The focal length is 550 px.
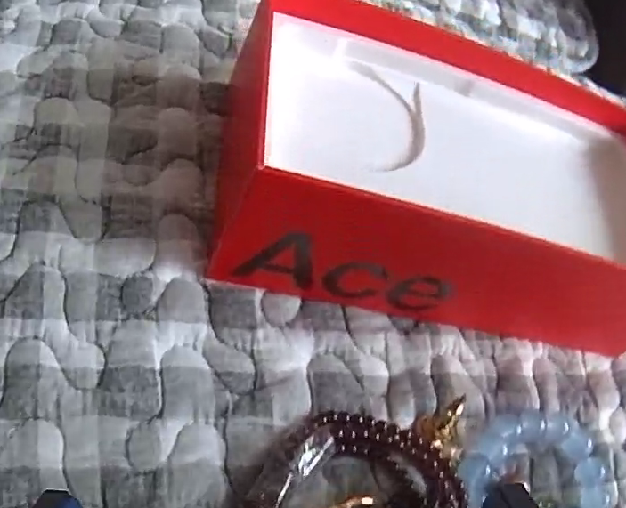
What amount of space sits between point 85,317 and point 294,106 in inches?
3.79

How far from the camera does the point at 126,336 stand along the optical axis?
7.43 inches

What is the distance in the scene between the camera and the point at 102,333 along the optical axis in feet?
0.614

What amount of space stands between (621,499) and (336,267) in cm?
14.6

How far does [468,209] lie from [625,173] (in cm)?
9.5

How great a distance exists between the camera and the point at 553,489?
213 millimetres

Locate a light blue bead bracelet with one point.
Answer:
[555,441]

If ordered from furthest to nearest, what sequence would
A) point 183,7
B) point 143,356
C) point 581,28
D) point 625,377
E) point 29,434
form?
point 581,28 > point 183,7 > point 625,377 > point 143,356 > point 29,434

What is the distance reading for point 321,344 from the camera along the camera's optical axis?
215 mm

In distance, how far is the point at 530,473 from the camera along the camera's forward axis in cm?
21.5

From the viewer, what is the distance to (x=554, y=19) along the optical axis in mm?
452

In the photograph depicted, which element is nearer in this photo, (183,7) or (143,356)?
(143,356)

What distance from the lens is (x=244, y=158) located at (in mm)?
188

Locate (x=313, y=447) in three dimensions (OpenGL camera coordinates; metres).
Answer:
(0.000, -0.057, -0.187)

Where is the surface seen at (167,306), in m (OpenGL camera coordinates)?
(-0.045, -0.016, -0.200)

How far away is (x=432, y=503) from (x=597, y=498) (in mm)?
75

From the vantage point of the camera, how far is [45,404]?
16.9 centimetres

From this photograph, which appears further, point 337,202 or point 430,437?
point 430,437
